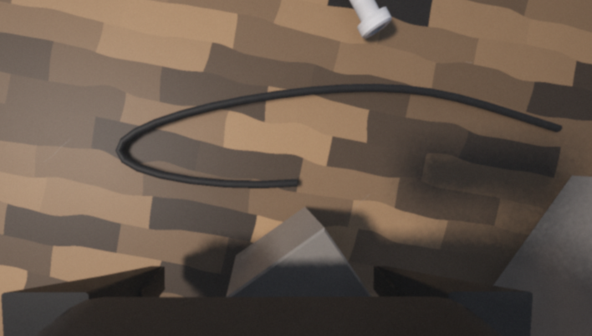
Input: The bolt @ <362, 1>: less than 2 inches from camera?
Output: no
Input: Say which is more distant from the camera: the point at <372, 113> or the block @ <294, 264>.
Output: The point at <372, 113> is further.
Input: Please estimate how far the block @ <294, 264> lies from the bolt @ <362, 1>.
Output: Roughly 4.9 inches.
Input: I need to know: is the point at <278, 150> nearer the camera than the point at <590, 116> is?
Output: yes
Input: How distant is the point at <426, 158> from the point at <122, 12>?
Output: About 6.9 inches, straight-line.
Input: depth check: the point at <360, 5> vs the point at <482, 239>, which is farther
Output: It's the point at <482, 239>.
